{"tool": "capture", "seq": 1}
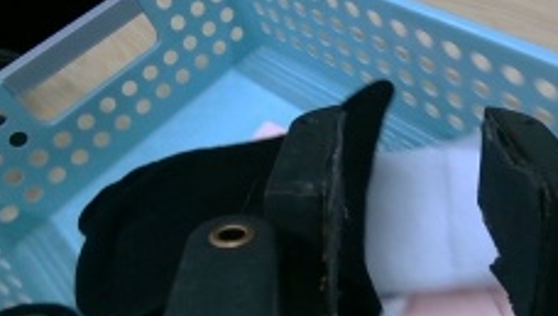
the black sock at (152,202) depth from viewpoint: 11.2 in.
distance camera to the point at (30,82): 11.4 in.
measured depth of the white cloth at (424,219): 8.7 in.
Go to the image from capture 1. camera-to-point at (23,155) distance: 11.9 in.
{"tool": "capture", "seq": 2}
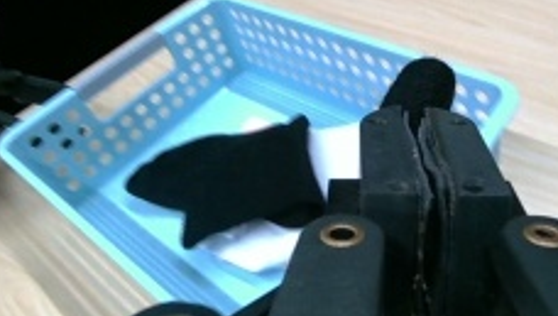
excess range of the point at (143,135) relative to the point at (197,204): 3.3 in.
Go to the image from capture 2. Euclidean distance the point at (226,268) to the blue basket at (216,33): 8.4 in.
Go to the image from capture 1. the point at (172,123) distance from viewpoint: 13.6 in.
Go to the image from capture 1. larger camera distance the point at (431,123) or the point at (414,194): The point at (431,123).
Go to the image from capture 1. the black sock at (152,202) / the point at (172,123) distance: 2.9 in.
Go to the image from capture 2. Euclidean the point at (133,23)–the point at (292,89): 39.3 in.
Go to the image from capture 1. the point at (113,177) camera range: 13.1 in.
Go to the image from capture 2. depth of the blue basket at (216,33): 18.8 in.
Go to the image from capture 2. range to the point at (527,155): 14.1 in.
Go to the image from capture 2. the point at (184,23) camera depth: 17.9 in.
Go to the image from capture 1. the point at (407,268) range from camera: 8.3 in.
